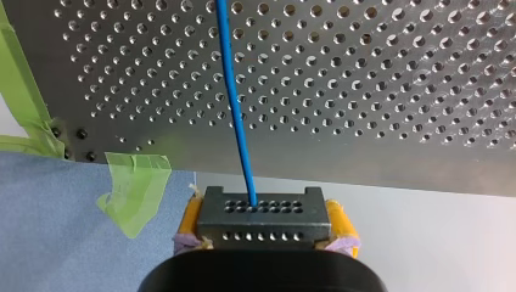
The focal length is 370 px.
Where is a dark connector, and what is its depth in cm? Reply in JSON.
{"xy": [262, 225], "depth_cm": 11.0}
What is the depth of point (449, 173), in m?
0.364
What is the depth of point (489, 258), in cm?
48.8
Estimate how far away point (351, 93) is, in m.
0.319
